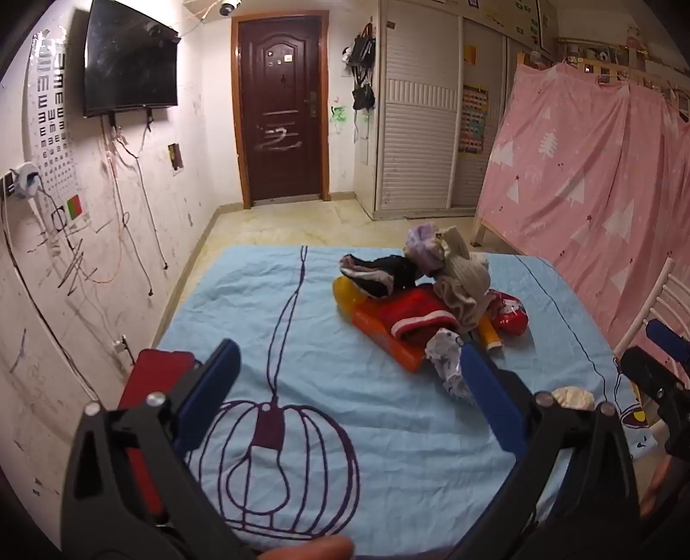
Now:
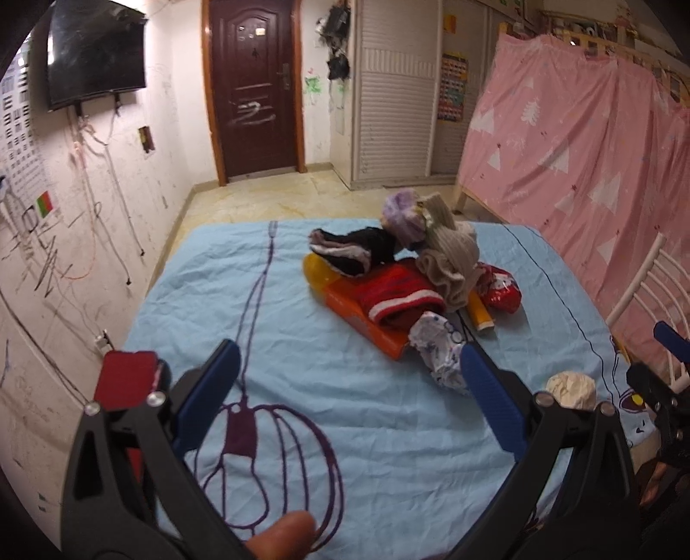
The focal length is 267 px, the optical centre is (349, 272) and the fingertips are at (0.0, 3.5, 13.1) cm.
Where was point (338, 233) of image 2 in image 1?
[366, 259]
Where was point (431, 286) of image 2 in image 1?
[446, 308]
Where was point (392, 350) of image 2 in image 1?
[410, 363]
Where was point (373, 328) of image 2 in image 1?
[394, 343]
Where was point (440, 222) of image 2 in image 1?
[456, 253]
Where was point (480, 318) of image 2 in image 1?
[489, 338]
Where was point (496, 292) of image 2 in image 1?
[505, 315]
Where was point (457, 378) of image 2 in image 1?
[465, 387]
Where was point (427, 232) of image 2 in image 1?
[444, 261]
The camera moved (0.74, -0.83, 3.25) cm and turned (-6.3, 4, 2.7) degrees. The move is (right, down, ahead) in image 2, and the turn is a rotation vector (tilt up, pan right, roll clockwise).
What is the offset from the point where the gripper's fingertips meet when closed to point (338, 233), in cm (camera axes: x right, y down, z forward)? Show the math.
In image 1: (366, 259)
Lens distortion: small
With the camera's turn undone = (366, 259) rotated by (6.3, -4, -2.7) degrees = (346, 229)
Shift in x = 346 - 338 = 8 px, too small to triangulate
Depth ≈ 35.0 cm
Right of the camera = (x - centre x) × depth / focal length = (338 - 349) × 35.0 / 267 = -1.4 cm
Down from the camera = (y - centre y) × depth / focal length = (233 - 272) × 35.0 / 267 = -5.1 cm
Offset = (right, down, depth) - fingertips = (-1.4, -5.1, 35.0) - (0.0, 3.5, 13.1) = (-1.4, -8.6, 21.9) cm
If I closed now, would that point be between the fingertips? no
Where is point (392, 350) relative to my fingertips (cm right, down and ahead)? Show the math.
In image 1: (410, 363)
Lens distortion: too large to triangulate
Depth ≈ 20.8 cm
Right of the camera ≈ 3.5 cm
Down from the camera ≈ 6.4 cm
Offset = (right, down, depth) - fingertips = (3.5, 6.4, 20.8) - (0.0, 3.5, 13.1) = (3.5, 2.9, 7.7) cm
If I closed now, would that point be between the fingertips? no
